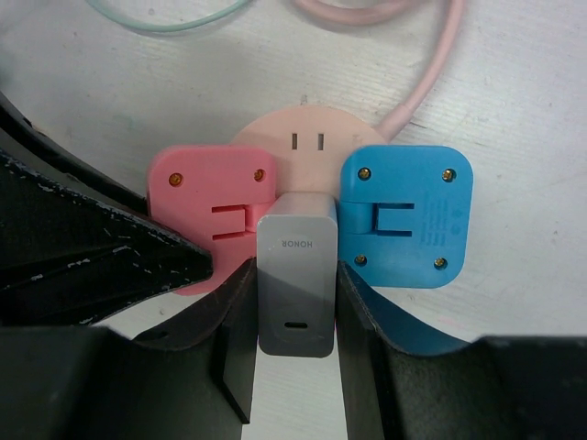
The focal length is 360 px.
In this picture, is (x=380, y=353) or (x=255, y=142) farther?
(x=255, y=142)

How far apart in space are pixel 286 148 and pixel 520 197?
129 mm

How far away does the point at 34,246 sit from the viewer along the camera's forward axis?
0.114 m

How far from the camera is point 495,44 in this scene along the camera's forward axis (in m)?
0.179

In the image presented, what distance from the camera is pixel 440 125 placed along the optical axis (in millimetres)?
190

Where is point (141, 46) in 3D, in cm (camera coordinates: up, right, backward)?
(10.1, -8.9, -20.0)

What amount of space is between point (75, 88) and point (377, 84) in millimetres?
174

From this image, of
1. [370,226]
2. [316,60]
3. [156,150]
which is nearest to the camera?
[370,226]

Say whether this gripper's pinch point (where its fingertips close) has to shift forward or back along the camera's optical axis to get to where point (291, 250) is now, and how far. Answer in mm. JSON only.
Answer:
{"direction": "back", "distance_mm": 23}

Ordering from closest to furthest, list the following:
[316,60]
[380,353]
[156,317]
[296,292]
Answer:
[380,353] → [296,292] → [316,60] → [156,317]

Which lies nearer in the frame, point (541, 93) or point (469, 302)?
point (541, 93)

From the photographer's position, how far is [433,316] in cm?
21.4

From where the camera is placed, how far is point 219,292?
106 mm

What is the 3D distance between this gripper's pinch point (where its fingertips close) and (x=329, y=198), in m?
0.038

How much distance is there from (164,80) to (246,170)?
90mm

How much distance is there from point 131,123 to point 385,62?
148mm

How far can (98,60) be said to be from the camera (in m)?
0.205

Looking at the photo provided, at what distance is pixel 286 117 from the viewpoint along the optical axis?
0.172 meters

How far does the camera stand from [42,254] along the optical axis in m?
0.116

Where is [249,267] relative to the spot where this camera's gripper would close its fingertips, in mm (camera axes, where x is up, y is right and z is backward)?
(3, -17, 18)

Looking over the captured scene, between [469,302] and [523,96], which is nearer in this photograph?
[523,96]

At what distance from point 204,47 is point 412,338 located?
0.189 m

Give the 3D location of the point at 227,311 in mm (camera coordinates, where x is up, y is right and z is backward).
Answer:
(-22, -19, -92)

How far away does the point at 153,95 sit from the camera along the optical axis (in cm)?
20.5

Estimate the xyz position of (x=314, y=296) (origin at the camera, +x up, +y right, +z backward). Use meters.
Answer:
(-0.025, 0.005, -0.130)

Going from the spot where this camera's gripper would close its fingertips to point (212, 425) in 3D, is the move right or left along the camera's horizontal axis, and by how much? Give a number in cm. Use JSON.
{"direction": "left", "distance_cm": 1.7}

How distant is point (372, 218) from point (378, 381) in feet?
0.353
